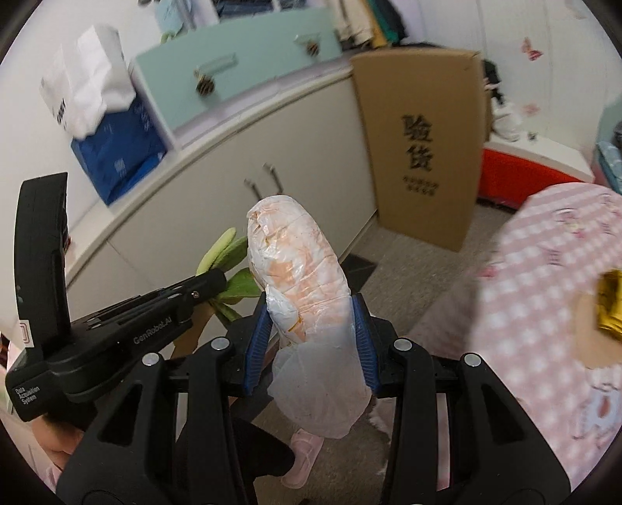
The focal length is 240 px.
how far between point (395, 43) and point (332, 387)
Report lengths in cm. Somewhere around 120.5 cm.
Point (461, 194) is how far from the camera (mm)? Roughly 768 mm from the viewpoint.
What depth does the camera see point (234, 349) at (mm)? Close to 75 mm.
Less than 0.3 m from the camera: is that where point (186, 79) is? No
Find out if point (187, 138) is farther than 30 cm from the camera Yes
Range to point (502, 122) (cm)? Estimated at 76.9 cm.
